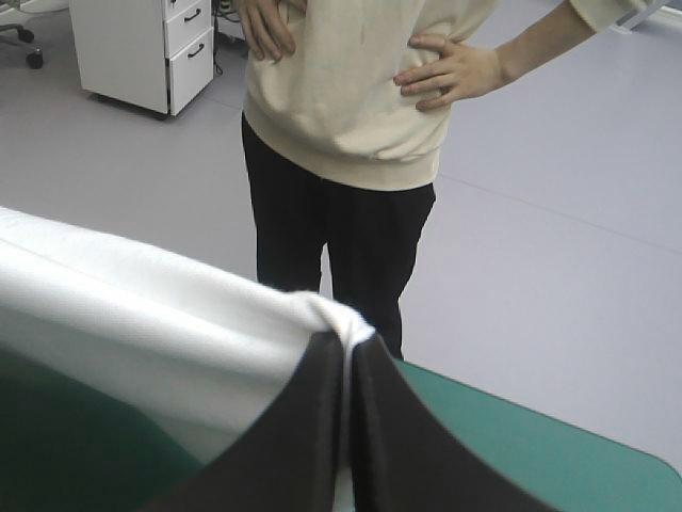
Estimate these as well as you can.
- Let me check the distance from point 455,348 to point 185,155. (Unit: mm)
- approximately 1229 millimeters
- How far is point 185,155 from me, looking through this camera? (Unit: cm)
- approximately 202.6 centimeters
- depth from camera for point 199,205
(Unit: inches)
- approximately 71.9 inches
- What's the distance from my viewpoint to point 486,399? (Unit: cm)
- approximately 56.3 centimeters
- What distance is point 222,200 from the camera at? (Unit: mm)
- approximately 1865 millimeters
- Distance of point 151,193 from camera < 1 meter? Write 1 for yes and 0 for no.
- 0
